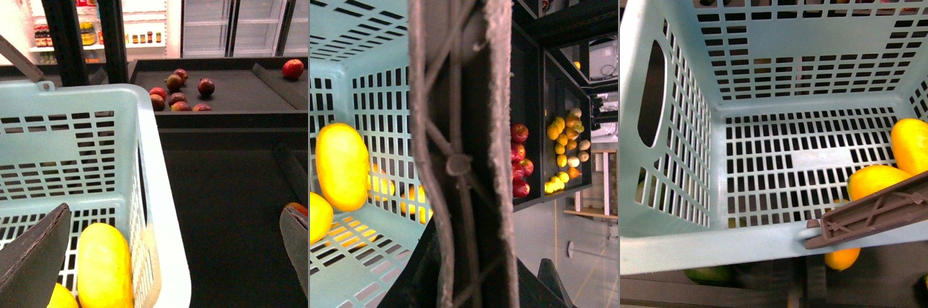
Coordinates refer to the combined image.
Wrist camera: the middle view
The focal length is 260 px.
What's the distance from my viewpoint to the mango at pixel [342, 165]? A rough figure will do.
28cm
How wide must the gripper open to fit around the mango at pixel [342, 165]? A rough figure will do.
6cm
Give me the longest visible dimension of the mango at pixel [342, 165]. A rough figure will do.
10cm
